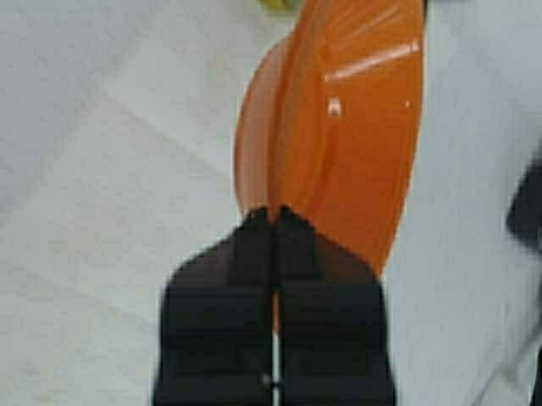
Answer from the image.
viewer distance to the spot at (238, 78) (centimetres): 44
the spot at (232, 106) distance from the spot at (238, 78) (centimetres): 2
straight-line distance the spot at (225, 162) to the spot at (235, 85) (centimetres): 6
more distant of the spot at (232, 106) / the spot at (439, 76): spot at (439, 76)
depth to the spot at (230, 203) (centimetres): 46
Euclidean the spot at (439, 76)–the spot at (230, 203) (centimetres): 27
